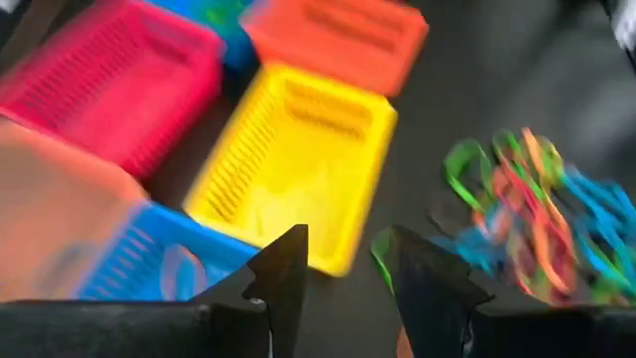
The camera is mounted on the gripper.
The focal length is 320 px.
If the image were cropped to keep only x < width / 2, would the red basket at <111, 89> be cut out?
no
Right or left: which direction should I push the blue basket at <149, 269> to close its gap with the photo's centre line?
right
